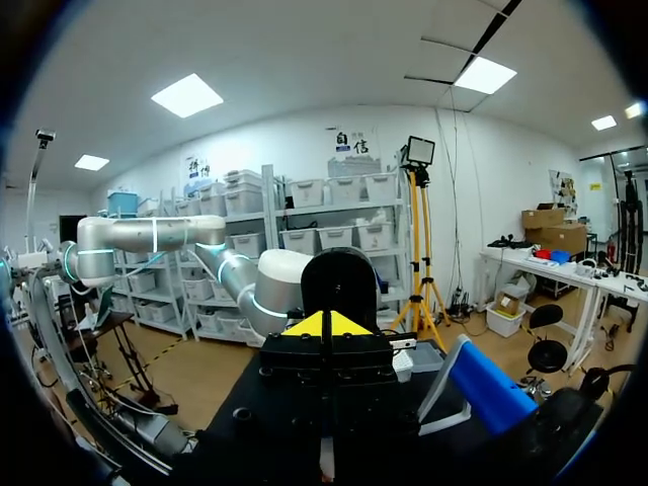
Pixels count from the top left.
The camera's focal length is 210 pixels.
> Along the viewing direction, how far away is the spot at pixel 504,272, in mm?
roughly 2156 millimetres
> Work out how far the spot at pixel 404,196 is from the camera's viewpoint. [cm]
roughly 172.8 centimetres
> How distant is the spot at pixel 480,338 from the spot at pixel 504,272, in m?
roughly 1.230 metres
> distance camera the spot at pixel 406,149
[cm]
roughly 143.5 centimetres
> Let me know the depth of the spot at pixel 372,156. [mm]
roughly 2256 millimetres
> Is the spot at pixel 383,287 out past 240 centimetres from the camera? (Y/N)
N
